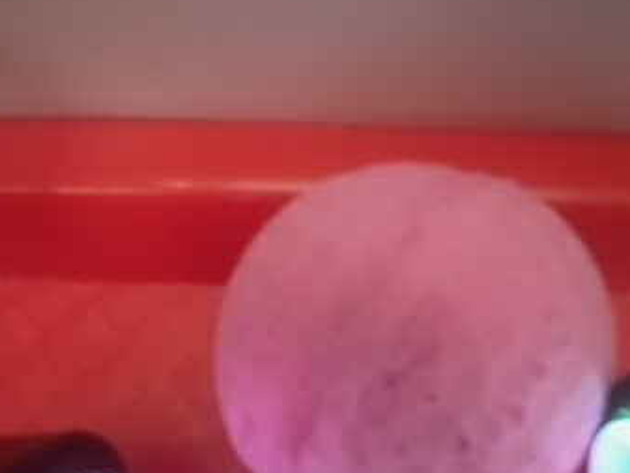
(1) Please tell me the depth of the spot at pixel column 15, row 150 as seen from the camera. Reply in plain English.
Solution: The spot at pixel column 15, row 150 sits about 3 in away.
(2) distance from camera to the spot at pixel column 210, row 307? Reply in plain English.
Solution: 4 in.
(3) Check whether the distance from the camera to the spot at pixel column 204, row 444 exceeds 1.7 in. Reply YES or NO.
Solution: YES.
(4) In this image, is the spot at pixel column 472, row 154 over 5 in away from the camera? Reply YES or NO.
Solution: NO.
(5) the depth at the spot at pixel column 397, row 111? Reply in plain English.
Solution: Looks like 3 in.
